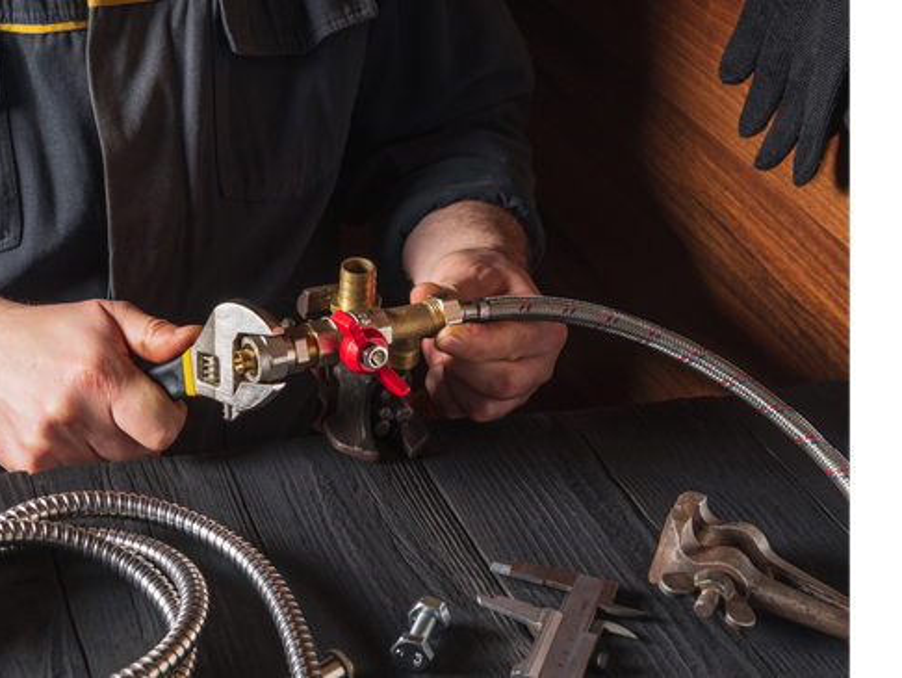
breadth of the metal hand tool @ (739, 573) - 49 millimetres
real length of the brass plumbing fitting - 118 millimetres
